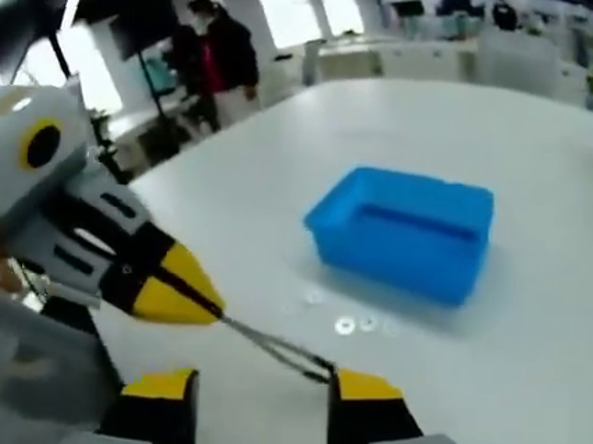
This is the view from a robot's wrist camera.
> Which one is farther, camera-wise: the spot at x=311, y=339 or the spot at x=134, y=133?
The spot at x=134, y=133
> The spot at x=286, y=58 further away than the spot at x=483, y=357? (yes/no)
Yes
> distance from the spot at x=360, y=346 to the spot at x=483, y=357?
10.7 cm
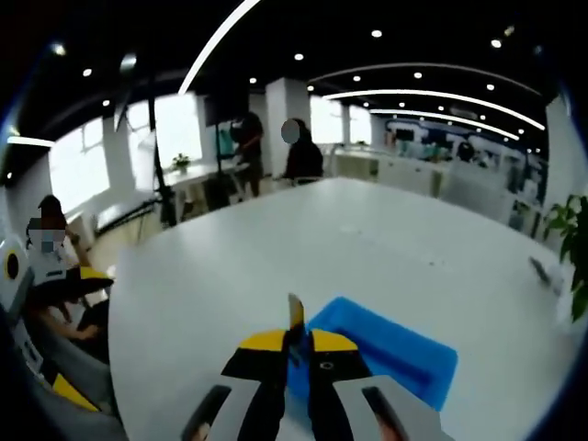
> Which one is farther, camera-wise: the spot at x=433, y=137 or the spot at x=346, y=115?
The spot at x=346, y=115
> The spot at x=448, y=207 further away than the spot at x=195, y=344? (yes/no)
Yes
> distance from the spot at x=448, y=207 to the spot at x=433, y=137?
455.7 cm
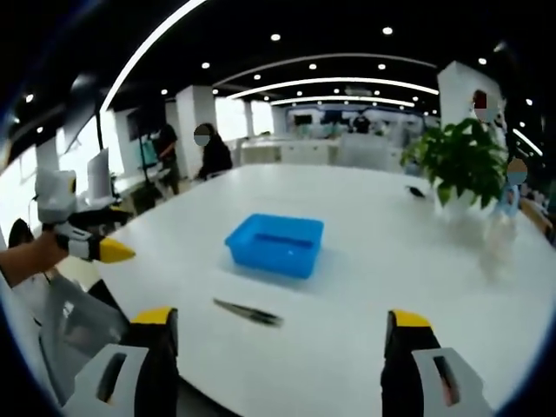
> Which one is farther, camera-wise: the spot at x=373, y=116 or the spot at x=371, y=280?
The spot at x=373, y=116
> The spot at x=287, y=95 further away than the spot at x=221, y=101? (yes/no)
Yes
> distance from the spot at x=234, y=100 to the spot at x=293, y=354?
582.6 cm
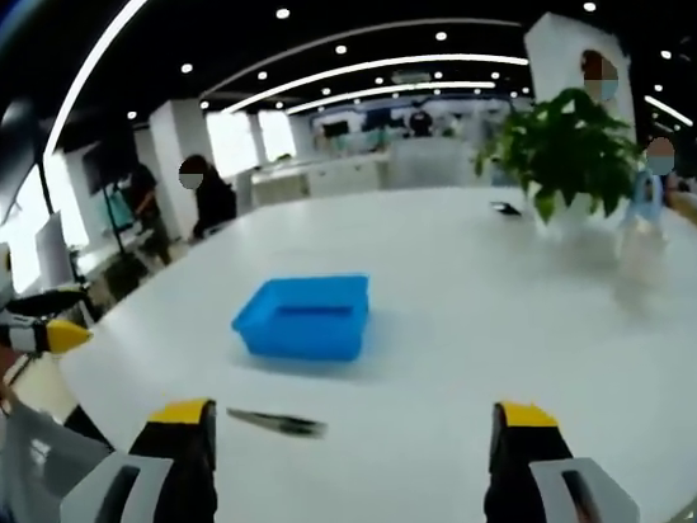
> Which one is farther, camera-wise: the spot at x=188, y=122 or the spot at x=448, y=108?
The spot at x=448, y=108
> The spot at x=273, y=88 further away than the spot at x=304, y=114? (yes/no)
No
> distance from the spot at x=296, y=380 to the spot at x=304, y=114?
553.4 cm
